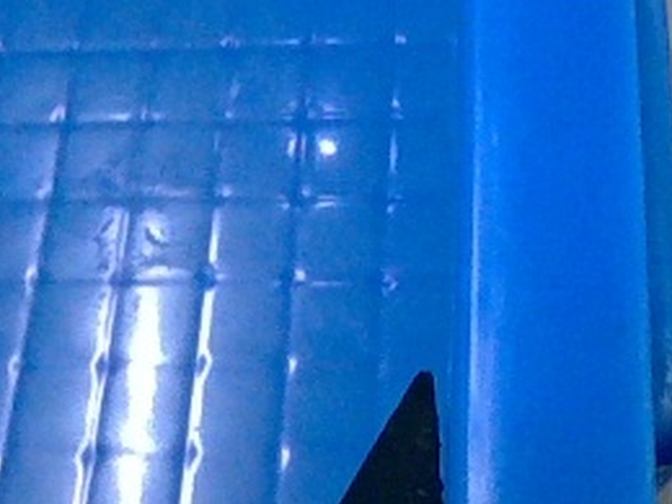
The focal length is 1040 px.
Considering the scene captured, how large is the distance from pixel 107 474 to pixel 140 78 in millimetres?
101

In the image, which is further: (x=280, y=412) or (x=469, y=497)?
(x=280, y=412)

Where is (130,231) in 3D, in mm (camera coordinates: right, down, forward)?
(-50, -6, 266)

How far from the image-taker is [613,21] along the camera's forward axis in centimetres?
8.6

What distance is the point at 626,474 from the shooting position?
2.92 inches

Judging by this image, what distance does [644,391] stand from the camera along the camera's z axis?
0.08m

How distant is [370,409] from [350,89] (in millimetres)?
84

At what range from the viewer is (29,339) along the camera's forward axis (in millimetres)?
259

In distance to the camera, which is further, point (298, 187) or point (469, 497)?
point (298, 187)

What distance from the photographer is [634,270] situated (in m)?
0.08

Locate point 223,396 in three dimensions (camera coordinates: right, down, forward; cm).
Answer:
(-2.5, 3.3, 24.5)

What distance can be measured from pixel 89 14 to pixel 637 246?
9.12 inches

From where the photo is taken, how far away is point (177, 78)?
0.28 metres

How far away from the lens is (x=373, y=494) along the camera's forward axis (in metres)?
0.08

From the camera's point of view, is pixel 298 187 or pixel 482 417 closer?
pixel 482 417

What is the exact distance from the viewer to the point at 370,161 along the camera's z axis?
26.0cm

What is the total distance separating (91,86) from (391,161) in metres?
0.08

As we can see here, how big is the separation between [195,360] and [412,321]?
0.05 m

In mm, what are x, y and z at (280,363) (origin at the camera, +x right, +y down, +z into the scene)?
(-12, 25, 244)

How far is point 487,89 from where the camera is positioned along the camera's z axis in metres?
0.09

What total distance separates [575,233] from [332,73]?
192 millimetres
